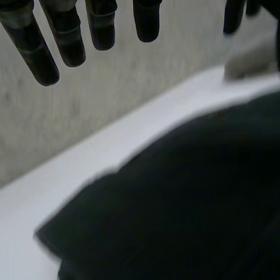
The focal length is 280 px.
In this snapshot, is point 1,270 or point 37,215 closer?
point 1,270

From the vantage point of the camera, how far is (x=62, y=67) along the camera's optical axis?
617 millimetres

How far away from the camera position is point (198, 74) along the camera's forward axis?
82.3 cm

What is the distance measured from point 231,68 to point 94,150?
30.8 cm

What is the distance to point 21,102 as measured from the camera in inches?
22.50

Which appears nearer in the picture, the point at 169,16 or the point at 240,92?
the point at 240,92

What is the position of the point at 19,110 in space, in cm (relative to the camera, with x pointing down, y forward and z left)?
(-5.8, 57.0, 24.0)

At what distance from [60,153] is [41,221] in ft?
0.982

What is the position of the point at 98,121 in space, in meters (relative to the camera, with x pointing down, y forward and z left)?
(-0.044, 0.670, 0.097)

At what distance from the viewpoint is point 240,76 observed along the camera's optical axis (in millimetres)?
541

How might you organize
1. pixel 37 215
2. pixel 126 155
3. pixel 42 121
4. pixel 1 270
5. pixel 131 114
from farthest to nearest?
pixel 131 114 > pixel 42 121 > pixel 126 155 > pixel 37 215 > pixel 1 270

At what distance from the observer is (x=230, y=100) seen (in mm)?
461

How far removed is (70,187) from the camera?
39.7cm

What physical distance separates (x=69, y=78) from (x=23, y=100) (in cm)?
11.0

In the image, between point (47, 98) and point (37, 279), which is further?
point (47, 98)

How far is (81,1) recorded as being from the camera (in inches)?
24.92

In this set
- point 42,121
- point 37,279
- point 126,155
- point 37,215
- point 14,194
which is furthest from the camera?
point 42,121

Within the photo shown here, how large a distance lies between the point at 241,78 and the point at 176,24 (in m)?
0.345

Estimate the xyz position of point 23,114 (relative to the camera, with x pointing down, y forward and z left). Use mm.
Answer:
(-52, 576, 234)

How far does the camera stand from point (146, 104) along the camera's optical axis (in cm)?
71.8

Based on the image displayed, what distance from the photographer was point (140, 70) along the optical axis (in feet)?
2.407

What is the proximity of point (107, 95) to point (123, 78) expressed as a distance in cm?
6.3

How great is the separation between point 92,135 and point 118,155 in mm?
229
